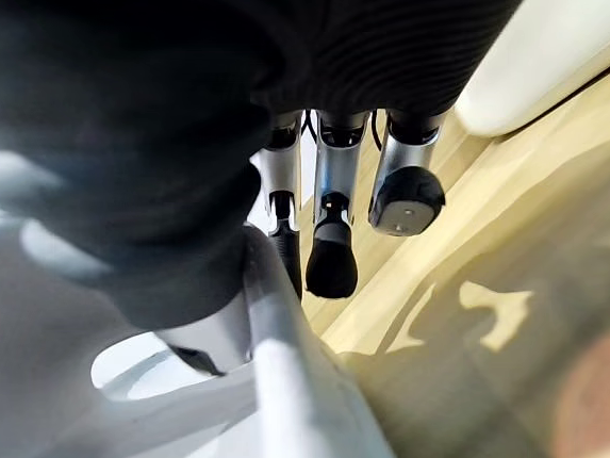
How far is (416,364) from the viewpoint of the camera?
0.304ft

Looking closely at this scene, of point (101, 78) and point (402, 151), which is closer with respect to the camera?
point (101, 78)

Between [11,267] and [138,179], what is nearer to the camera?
[138,179]

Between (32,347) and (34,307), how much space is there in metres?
0.016

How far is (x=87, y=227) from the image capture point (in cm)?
5.2

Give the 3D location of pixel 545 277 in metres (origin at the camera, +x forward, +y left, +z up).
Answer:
(0.070, -0.052, -0.011)

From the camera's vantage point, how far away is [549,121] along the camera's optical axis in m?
0.138

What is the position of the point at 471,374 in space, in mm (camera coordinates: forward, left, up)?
(69, -36, -31)

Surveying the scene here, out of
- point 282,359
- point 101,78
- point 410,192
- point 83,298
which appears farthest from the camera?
point 410,192

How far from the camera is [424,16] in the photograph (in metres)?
0.049

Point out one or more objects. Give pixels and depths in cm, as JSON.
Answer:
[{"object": "grey slipper", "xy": [287, 391], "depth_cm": 5.7}]

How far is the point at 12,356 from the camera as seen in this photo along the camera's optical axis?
84mm

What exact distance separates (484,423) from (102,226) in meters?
0.074

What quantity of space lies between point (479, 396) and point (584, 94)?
0.421 feet

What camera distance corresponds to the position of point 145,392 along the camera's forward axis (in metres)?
0.116

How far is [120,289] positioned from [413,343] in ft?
0.285

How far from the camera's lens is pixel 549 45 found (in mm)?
137

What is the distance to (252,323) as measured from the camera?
2.81 inches
